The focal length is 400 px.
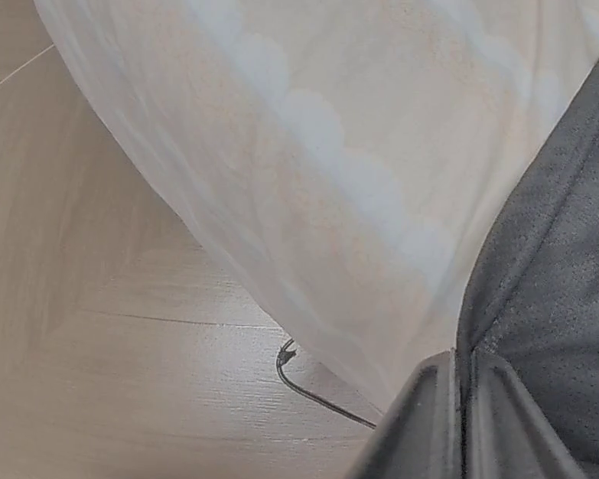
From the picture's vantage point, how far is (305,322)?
0.615 feet

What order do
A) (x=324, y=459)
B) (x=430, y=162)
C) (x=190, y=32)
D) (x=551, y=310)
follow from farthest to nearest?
(x=324, y=459), (x=190, y=32), (x=430, y=162), (x=551, y=310)

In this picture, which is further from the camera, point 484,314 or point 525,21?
point 525,21

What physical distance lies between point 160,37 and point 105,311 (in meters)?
0.47

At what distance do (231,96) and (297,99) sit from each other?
0.03 metres

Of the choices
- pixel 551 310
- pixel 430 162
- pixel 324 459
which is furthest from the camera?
pixel 324 459

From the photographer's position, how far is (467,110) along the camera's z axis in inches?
4.78

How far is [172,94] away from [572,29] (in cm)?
17.2

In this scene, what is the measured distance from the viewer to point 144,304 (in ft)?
1.78

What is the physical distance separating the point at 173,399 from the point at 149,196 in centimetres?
26.1

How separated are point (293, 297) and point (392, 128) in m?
0.09

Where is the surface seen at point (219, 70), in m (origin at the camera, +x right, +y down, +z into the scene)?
(-0.031, -0.057, 0.137)

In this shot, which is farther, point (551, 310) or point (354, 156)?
point (354, 156)

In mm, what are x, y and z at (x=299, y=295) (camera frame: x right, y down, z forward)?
(0, 23, 169)

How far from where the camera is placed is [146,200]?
0.57 meters

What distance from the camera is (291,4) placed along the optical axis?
132mm

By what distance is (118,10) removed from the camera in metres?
0.16

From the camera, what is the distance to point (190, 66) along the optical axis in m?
0.14

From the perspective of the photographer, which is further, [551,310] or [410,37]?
[410,37]

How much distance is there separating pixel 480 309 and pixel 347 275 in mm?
47

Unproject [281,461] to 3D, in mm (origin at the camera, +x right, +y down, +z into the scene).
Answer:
(-38, 277, 501)

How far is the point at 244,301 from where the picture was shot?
53.7cm

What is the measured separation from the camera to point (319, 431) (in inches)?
19.88
